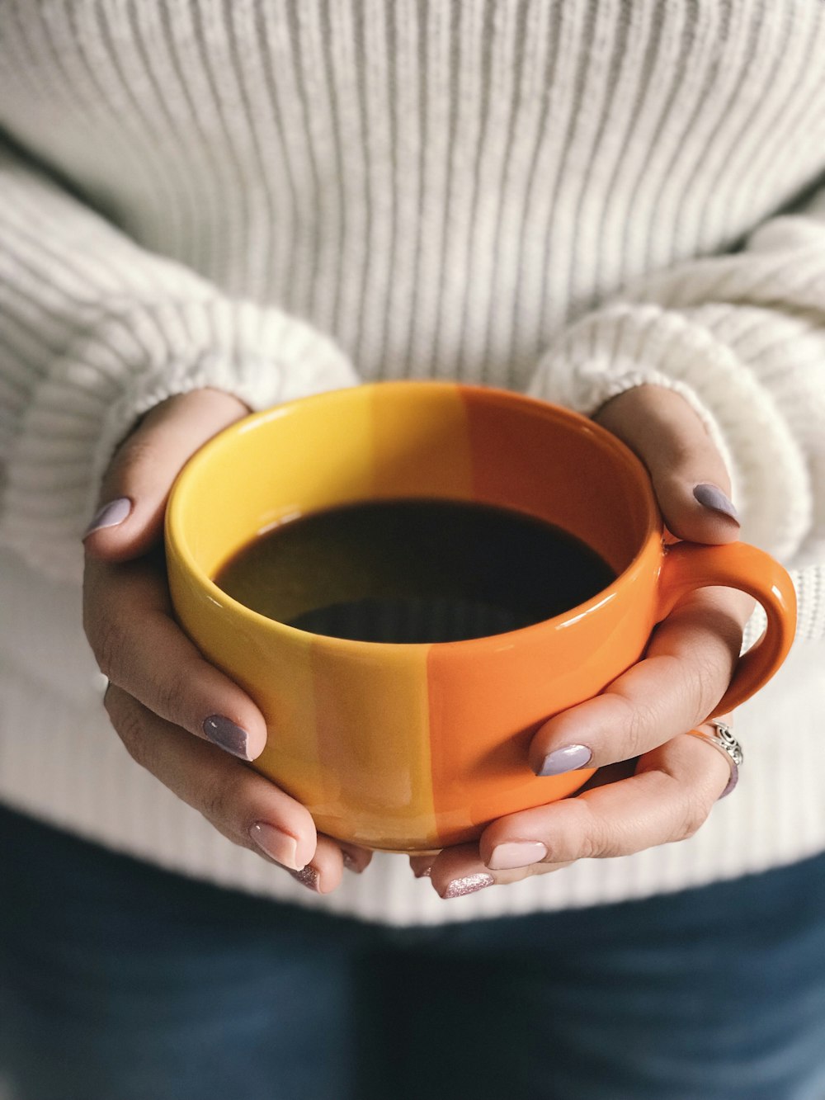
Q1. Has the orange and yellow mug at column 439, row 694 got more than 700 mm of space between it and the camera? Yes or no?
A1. no

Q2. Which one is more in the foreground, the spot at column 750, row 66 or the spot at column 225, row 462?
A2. the spot at column 225, row 462

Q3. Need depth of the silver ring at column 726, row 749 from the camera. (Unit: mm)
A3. roughly 384 mm

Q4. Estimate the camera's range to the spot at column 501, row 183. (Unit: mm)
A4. roughly 483 mm

